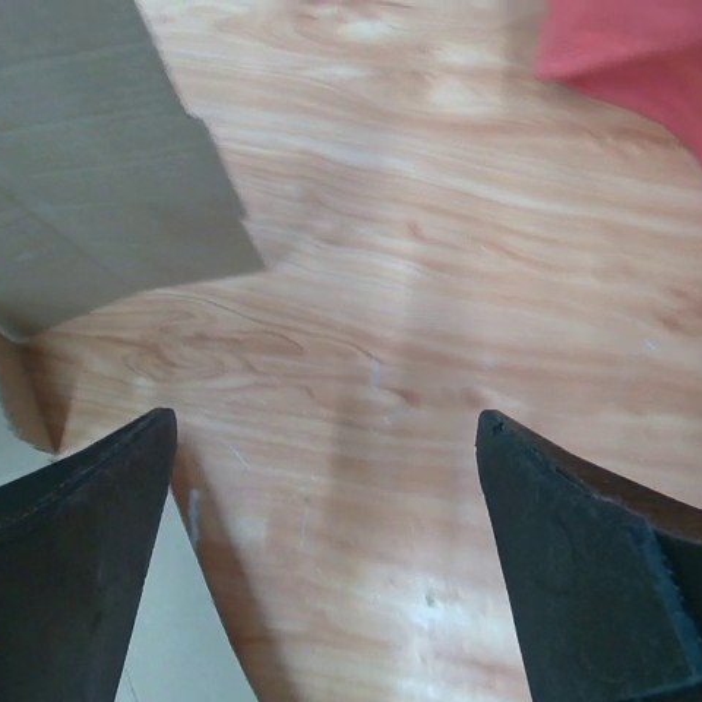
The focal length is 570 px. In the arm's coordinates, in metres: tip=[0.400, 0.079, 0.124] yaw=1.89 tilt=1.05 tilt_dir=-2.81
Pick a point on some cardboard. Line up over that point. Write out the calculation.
Cardboard: pixel (46, 183)
Going straight down, the gripper lands at: (319, 434)
Offset right in the image ≈ -0.076 m
Offset up in the image ≈ 0.069 m
Image right, in the arm's axes = (cos(yaw), sin(yaw)) = (cos(1.89), sin(1.89)) = (-0.314, 0.949)
Image up, in the arm's axes = (-sin(yaw), cos(yaw)) = (-0.949, -0.314)
Move = offset right × image right + offset up × image up = -0.076 × (-0.314, 0.949) + 0.069 × (-0.949, -0.314) = (-0.042, -0.094) m
Target = tip + move = (0.400, 0.079) + (-0.042, -0.094) = (0.358, -0.015) m
Distance to move = √((-0.042)² + (-0.094)²) = 0.103 m
Lined up already (within 0.02 m)? 0.103 ≥ 0.02, so no
